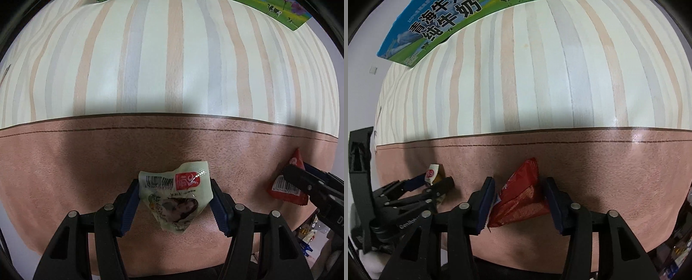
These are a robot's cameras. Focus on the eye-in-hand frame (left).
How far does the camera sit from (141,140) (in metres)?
0.106

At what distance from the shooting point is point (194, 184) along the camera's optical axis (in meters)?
0.093

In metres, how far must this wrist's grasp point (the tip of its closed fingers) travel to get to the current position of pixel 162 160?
0.032

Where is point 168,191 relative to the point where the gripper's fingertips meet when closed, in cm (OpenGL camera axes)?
(-0.3, 0.1, 3.5)

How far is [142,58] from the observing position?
0.091m

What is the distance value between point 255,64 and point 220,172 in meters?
0.114

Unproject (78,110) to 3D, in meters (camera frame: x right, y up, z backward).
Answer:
(-0.088, 0.034, -0.097)

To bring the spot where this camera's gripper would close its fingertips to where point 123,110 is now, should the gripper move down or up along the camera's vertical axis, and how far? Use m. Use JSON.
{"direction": "up", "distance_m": 0.064}

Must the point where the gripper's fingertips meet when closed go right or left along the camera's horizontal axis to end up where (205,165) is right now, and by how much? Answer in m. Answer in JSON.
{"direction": "right", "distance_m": 0.026}

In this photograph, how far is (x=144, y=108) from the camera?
10.1 centimetres

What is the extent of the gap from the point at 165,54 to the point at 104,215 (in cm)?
12.6

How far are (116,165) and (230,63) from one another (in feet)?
0.457

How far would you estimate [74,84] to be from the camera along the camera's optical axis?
0.296 feet

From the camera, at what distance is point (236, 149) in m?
0.111

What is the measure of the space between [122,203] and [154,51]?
121mm

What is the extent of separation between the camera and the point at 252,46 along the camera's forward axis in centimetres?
8.8

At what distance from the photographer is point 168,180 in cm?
9.6

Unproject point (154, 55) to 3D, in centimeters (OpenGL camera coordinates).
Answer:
(-1.5, 7.6, -9.1)

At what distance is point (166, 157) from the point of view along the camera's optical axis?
110mm

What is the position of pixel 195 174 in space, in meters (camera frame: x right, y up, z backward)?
(0.017, -0.021, -0.095)

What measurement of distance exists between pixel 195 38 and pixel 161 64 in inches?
1.64

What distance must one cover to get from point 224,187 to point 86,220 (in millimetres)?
120
